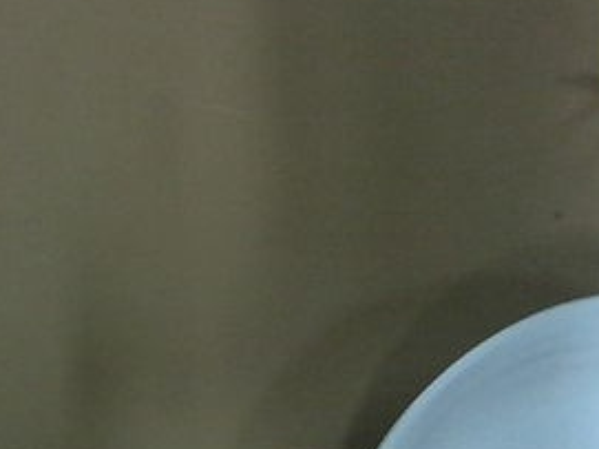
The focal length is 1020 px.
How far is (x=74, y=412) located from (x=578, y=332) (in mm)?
150

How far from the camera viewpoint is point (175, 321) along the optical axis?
0.960 ft

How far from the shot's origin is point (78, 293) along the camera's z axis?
28.5cm

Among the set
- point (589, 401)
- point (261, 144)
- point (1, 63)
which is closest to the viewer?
point (1, 63)

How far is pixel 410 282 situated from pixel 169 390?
0.263ft

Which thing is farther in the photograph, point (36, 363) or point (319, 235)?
point (319, 235)

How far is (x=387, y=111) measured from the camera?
0.311 metres

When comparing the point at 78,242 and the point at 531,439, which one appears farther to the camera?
the point at 531,439

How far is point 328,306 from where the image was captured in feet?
1.003

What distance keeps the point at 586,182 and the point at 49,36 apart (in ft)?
0.556

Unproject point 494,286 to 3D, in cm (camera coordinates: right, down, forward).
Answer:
(6.0, 1.9, 32.1)

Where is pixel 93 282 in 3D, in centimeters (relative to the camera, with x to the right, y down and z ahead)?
(-5.8, 1.6, 28.6)

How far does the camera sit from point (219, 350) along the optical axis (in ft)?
0.973

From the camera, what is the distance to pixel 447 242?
0.317 m

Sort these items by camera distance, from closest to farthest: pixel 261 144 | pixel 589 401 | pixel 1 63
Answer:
pixel 1 63 → pixel 261 144 → pixel 589 401

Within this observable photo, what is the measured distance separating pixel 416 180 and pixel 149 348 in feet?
0.311

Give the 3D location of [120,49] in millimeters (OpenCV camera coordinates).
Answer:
(-50, -48, 289)

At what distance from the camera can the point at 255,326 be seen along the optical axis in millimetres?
300

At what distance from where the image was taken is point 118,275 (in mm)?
288

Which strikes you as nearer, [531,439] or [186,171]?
[186,171]

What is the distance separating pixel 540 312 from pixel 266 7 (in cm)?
11.7

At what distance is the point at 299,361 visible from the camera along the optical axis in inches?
11.94
